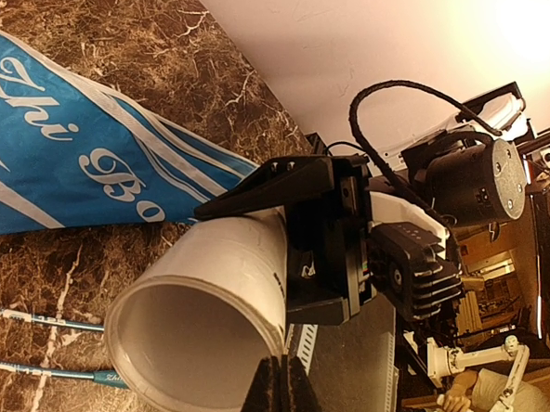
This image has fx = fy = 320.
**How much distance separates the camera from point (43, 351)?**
0.193 m

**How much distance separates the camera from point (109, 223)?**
0.262 m

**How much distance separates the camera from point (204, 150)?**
0.417 m

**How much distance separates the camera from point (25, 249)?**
0.211 m

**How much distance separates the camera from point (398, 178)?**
0.223 m

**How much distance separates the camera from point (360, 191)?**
0.198 m

